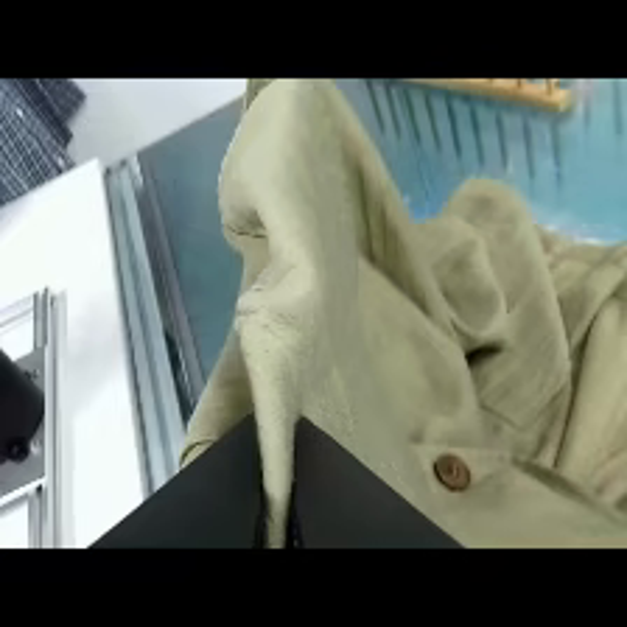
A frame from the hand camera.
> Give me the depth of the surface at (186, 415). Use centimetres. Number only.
58.7
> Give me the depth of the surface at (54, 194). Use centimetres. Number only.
105.4
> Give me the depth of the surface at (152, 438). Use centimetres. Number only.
58.5
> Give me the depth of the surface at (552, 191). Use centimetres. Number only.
61.6
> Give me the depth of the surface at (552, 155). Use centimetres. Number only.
65.5
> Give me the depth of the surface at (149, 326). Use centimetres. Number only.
70.6
